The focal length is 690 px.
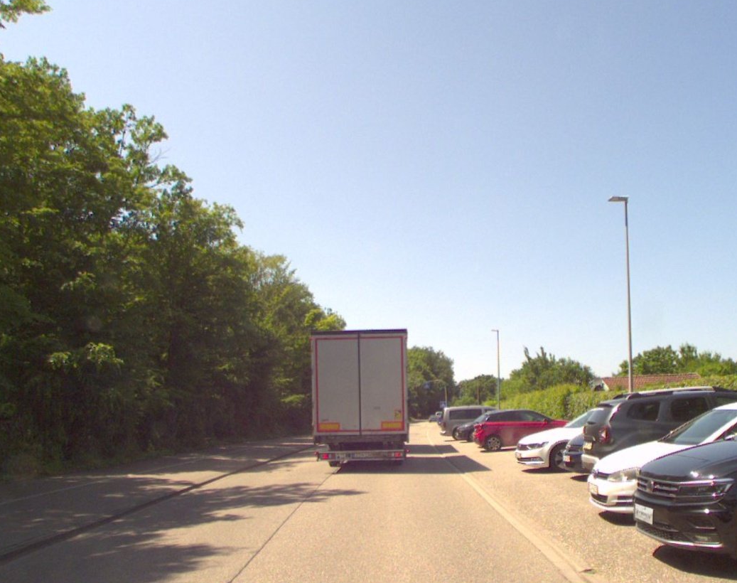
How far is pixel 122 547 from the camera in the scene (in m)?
8.24

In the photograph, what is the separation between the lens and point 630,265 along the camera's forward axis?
2382 cm

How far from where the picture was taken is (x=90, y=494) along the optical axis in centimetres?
1339

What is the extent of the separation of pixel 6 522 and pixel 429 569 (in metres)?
7.01

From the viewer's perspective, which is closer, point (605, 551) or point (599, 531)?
point (605, 551)

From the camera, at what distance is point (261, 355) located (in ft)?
126

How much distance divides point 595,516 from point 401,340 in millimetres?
9517

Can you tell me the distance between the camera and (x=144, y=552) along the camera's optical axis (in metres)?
7.66

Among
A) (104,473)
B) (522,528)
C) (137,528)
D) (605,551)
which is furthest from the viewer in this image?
(104,473)

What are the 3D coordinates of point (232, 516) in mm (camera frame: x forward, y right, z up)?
(10147, -2090, -3395)

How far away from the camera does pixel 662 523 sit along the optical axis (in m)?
6.17

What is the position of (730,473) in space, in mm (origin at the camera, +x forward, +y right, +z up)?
(5562, 3017, -1499)

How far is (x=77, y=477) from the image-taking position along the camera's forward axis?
16777mm

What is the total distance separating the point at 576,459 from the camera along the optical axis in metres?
13.3

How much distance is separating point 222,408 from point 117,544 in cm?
3361

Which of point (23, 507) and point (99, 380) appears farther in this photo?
point (99, 380)

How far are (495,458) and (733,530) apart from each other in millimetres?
14922

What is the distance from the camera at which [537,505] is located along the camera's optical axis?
10297mm

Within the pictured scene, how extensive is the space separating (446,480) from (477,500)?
3.37 m

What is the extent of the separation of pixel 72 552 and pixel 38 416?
13.6 m

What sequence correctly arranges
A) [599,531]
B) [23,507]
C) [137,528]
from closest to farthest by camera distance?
[599,531] → [137,528] → [23,507]

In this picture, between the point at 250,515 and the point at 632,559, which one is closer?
the point at 632,559

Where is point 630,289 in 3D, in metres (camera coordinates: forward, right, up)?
(23.58, 8.84, 0.01)
